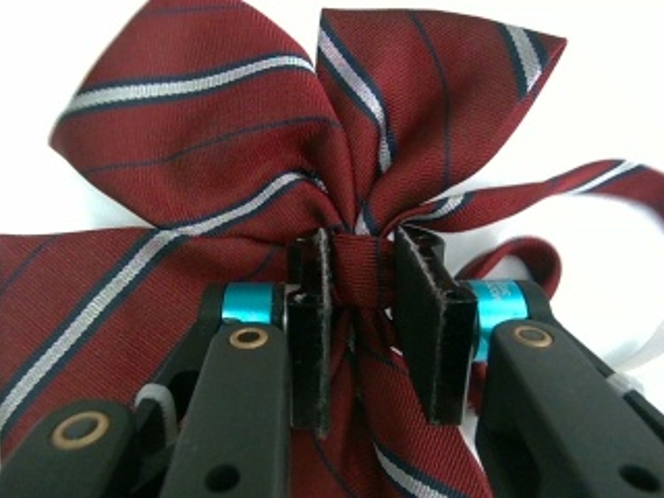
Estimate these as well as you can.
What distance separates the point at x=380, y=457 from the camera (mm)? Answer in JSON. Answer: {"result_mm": 109}
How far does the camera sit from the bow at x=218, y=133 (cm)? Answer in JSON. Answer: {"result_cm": 11.6}
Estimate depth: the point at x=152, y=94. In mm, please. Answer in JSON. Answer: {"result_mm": 112}
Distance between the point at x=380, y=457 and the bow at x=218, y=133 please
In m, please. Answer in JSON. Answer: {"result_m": 0.090}
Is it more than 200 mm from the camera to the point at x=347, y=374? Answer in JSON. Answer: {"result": false}
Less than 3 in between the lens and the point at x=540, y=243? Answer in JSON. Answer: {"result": false}
